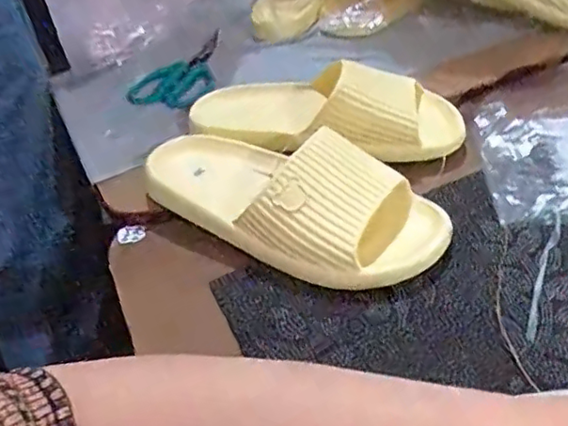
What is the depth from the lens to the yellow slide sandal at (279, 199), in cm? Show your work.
Opposite edges: (175, 138), (421, 273)
Physical span across the view ≈ 21.0 cm
Apparent span = sqrt((421 - 175)^2 + (273 - 138)^2) = 281 px
Focal length ≈ 620 px
Depth = focal length * physical span / apparent span = 620 * 21.0 / 281 = 46.3 cm
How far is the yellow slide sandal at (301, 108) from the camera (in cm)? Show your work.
Opposite edges: (189, 108), (465, 135)
Physical span across the view ≈ 24.6 cm
Apparent span = sqrt((465 - 189)^2 + (135 - 108)^2) = 277 px
Depth = focal length * physical span / apparent span = 620 * 24.6 / 277 = 55.1 cm
